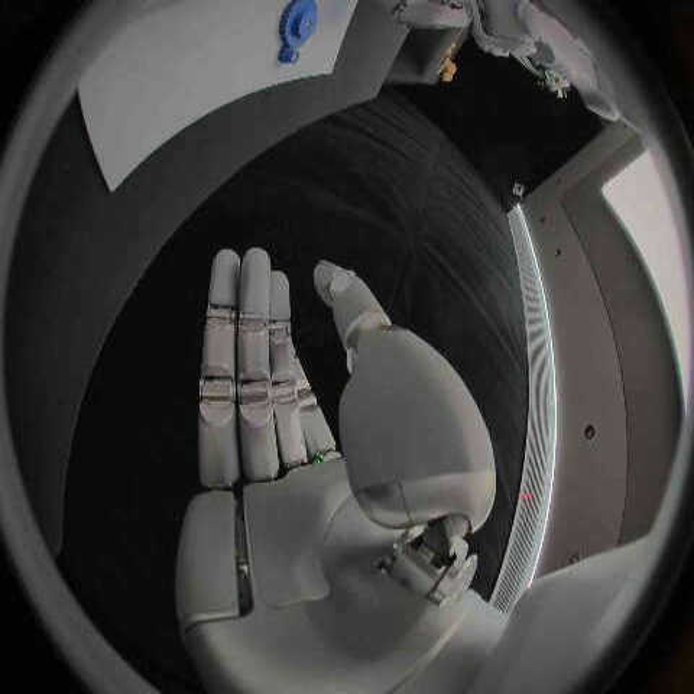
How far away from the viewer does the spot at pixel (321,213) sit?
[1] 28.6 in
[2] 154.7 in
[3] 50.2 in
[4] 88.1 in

1

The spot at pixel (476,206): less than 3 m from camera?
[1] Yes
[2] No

1

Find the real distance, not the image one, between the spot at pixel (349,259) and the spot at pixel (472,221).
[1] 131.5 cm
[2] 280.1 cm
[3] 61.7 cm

1

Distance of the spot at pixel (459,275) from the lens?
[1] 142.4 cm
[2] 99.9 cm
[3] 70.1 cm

2

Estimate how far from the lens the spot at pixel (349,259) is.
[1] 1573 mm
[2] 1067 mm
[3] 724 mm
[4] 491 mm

3

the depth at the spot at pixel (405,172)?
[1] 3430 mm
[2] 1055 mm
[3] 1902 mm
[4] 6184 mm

2

